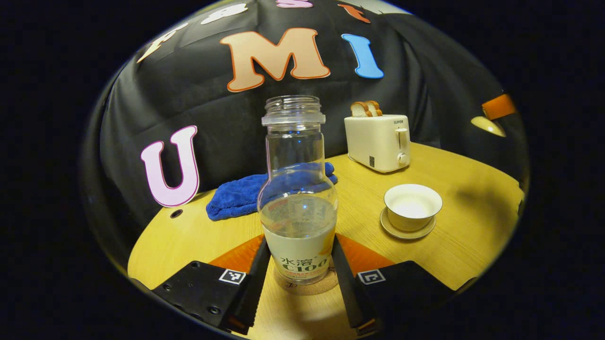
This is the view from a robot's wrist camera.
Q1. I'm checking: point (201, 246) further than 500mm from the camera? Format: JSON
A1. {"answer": false}

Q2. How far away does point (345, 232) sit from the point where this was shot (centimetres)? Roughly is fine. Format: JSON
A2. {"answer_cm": 21}

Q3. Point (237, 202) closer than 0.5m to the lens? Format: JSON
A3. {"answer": true}

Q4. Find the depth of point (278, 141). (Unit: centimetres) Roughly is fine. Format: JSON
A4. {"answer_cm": 9}

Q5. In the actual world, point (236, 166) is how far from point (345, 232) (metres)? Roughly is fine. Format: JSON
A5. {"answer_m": 0.41}

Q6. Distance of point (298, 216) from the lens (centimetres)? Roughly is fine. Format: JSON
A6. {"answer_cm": 9}

